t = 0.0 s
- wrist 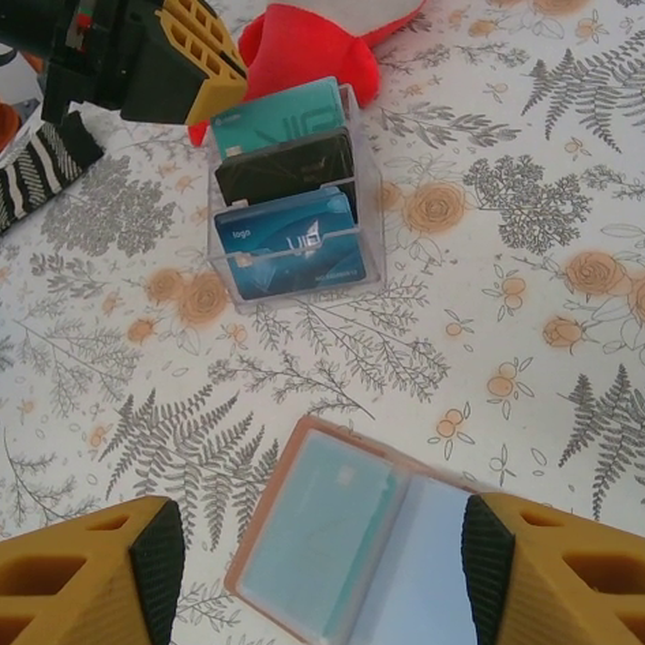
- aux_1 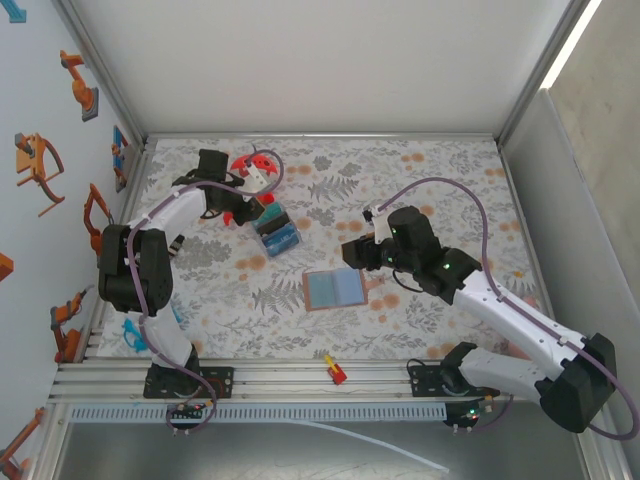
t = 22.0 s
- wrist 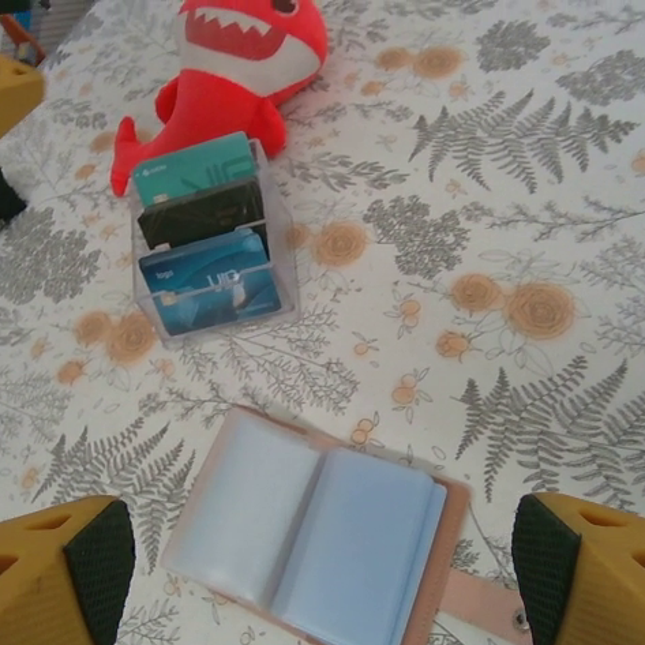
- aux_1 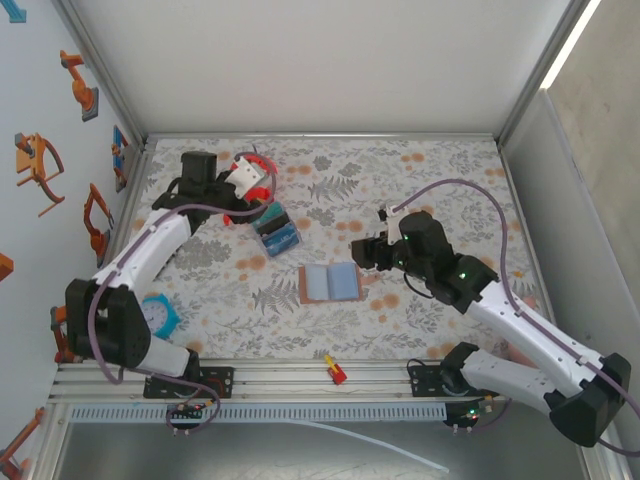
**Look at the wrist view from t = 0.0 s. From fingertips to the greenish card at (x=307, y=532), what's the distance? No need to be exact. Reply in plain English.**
From the fingertips, the distance to the greenish card at (x=307, y=532) comes to 21 cm.

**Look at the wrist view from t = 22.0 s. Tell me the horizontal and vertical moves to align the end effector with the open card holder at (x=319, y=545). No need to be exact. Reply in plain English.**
To point right at the open card holder at (x=319, y=545), I need to shift 0 cm left and 17 cm down.

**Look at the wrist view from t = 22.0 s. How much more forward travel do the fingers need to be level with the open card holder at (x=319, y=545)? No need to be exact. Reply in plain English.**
The fingertips would draw even with the open card holder at (x=319, y=545) after a forward move of 14 cm.

